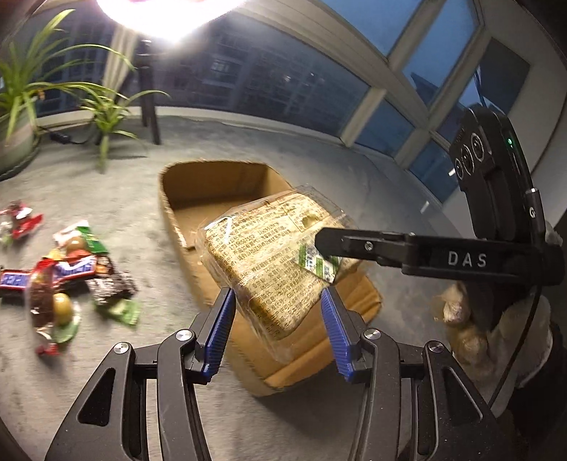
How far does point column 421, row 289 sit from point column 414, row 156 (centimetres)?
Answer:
I get 124.9 centimetres.
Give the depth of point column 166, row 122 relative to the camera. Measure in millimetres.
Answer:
Roughly 426 millimetres from the viewpoint.
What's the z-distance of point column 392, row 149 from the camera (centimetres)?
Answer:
Depth: 126.3 centimetres.
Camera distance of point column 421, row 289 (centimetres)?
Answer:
Estimated at 41.5 centimetres.
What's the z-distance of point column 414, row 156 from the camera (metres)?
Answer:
Depth: 1.290 metres.
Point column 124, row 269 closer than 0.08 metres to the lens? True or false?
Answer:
False
